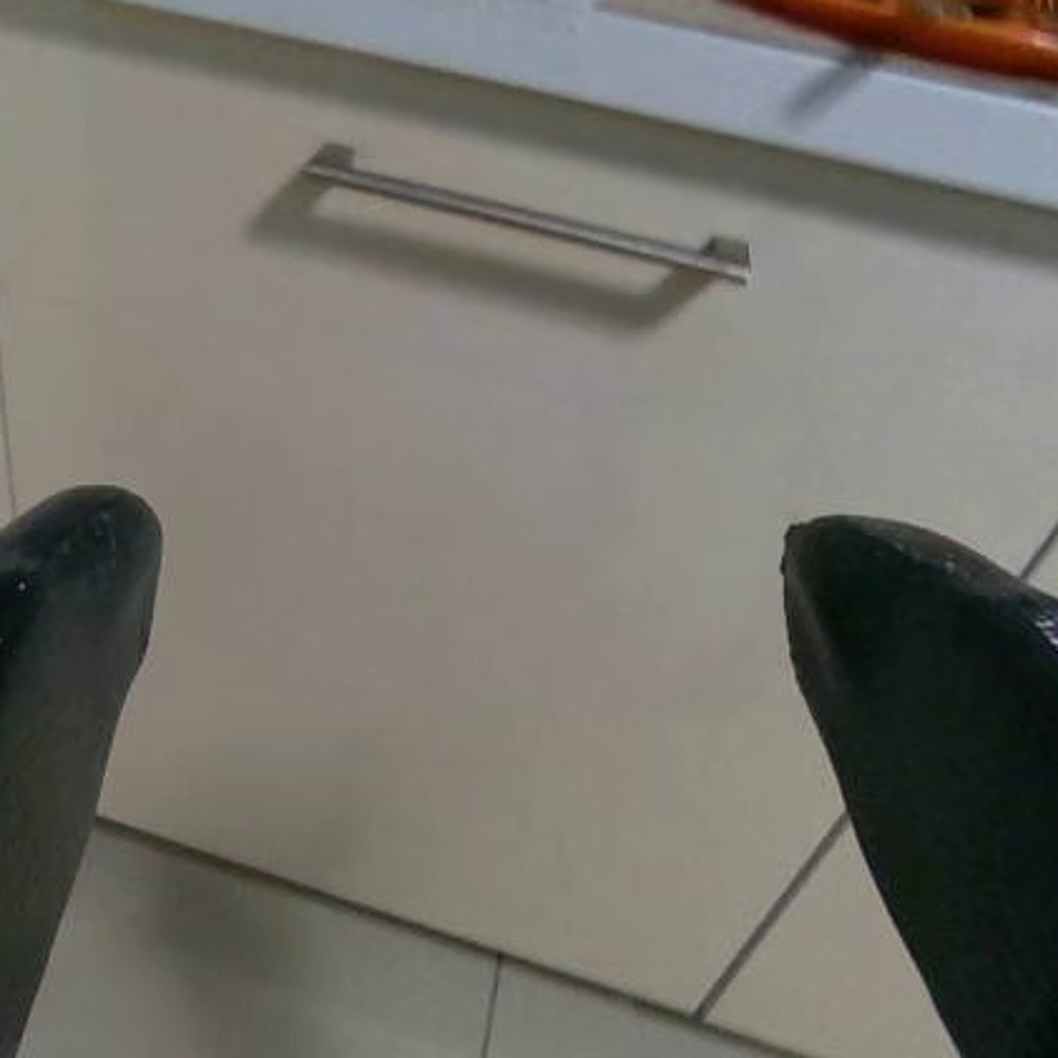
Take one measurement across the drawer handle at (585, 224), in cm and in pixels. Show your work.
Real span: about 19.5 cm
Edges: (309, 159), (749, 264)
Apparent span = sqrt((749 - 309)^2 + (264 - 159)^2) = 452 px
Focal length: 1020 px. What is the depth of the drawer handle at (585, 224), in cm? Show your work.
Depth = focal length * real span / apparent span = 1020 * 19.5 / 452 = 44.0 cm
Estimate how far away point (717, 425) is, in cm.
49.0
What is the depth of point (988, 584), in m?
0.08
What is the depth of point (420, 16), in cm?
40.1
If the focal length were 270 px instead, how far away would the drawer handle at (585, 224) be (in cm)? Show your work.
Depth = focal length * real span / apparent span = 270 * 19.5 / 452 = 11.6 cm
